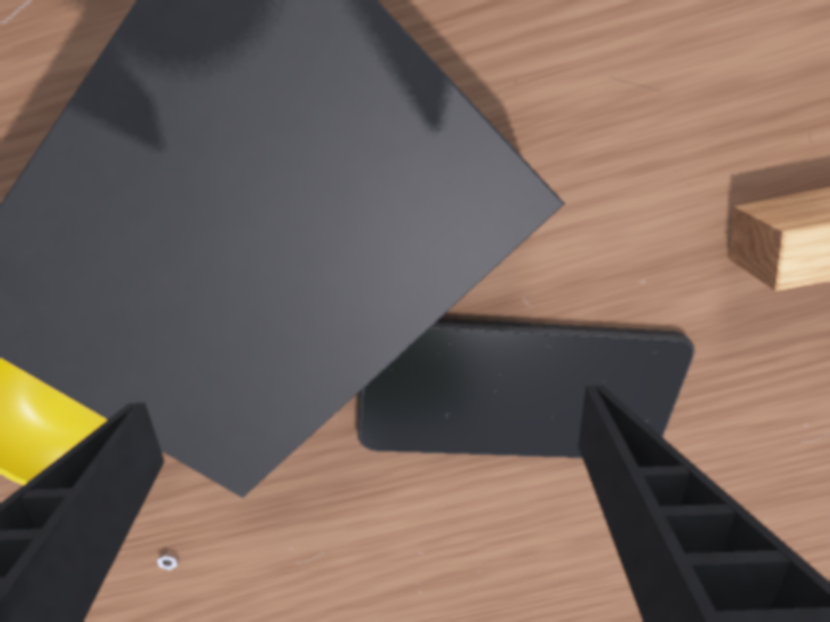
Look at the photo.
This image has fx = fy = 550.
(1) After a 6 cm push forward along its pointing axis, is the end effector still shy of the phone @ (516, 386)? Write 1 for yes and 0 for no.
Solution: 1
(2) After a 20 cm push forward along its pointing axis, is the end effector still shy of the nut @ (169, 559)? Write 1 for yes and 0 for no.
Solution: 0
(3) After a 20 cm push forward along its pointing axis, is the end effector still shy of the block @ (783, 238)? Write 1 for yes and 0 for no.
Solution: 0
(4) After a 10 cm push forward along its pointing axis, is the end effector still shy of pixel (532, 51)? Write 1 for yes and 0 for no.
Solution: 1
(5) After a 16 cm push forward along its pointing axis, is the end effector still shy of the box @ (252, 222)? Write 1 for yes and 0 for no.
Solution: 0
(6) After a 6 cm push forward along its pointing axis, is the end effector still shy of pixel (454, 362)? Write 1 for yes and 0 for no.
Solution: 1
